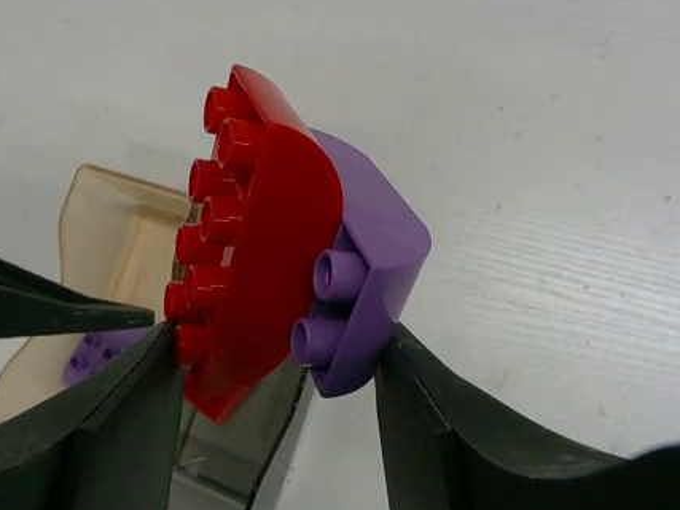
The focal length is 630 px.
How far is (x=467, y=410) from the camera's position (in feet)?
0.30

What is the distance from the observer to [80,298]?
24.8 cm

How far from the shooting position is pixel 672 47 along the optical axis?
0.36 meters

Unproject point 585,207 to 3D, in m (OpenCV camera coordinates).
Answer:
(0.133, -0.026, 0.350)

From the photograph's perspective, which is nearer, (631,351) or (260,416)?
(631,351)

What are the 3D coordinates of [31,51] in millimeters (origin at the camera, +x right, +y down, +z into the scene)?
(-229, -150, 449)

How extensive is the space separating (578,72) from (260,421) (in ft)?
0.89

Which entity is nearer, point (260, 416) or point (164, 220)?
point (260, 416)

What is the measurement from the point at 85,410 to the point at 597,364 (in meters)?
0.30

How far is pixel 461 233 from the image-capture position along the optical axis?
1.184ft

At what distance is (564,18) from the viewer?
14.64 inches

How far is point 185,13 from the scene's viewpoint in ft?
1.40

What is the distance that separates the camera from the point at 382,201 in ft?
0.41

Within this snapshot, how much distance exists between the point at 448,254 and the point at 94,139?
25.1 centimetres

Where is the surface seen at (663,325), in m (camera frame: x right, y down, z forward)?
(0.165, 0.036, 0.331)

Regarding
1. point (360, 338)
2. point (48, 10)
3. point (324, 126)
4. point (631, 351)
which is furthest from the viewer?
point (48, 10)

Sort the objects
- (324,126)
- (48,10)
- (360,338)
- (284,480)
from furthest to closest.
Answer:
(48,10) → (324,126) → (284,480) → (360,338)

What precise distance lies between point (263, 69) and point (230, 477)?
0.25 meters

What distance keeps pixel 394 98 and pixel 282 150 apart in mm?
290

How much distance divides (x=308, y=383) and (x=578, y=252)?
0.544 feet

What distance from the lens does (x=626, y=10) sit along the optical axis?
0.37m

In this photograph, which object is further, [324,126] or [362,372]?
[324,126]

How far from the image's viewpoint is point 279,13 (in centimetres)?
41.2
